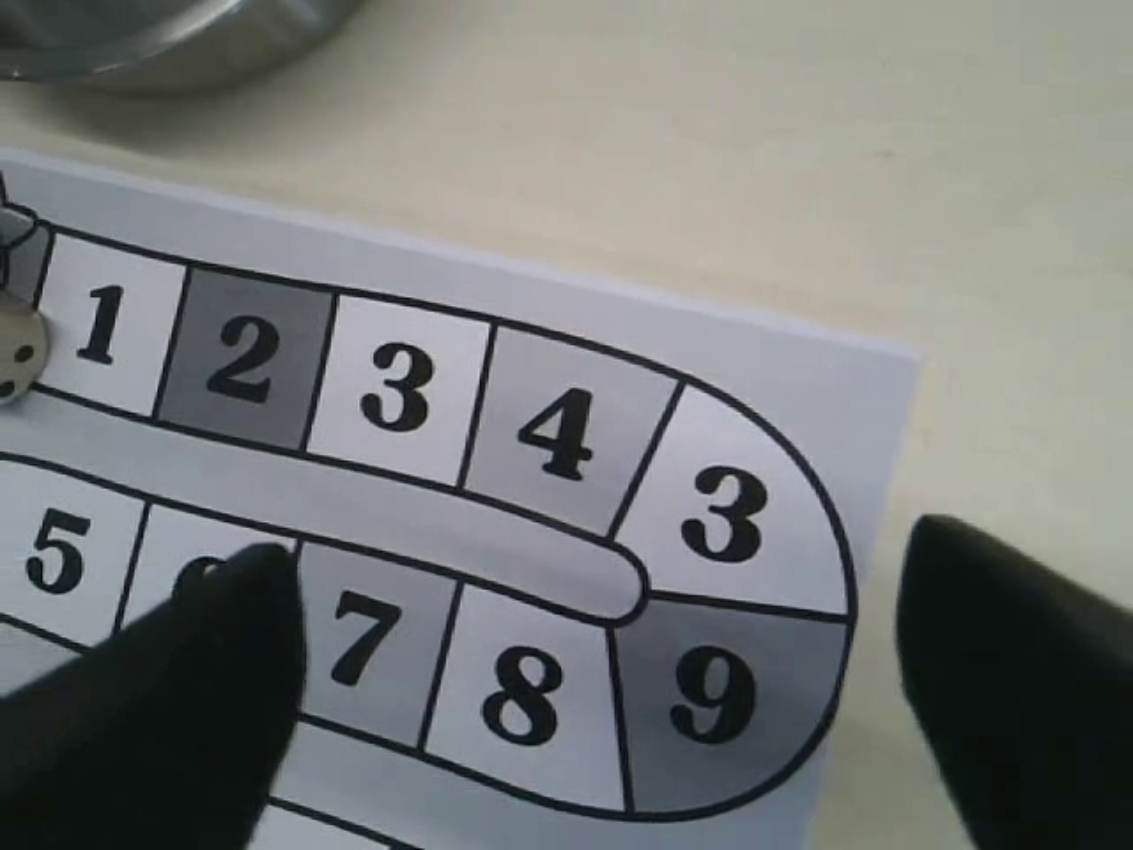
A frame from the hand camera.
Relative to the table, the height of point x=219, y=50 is 34 mm.
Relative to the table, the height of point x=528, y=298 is 0 mm.
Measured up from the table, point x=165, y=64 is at 37 mm.
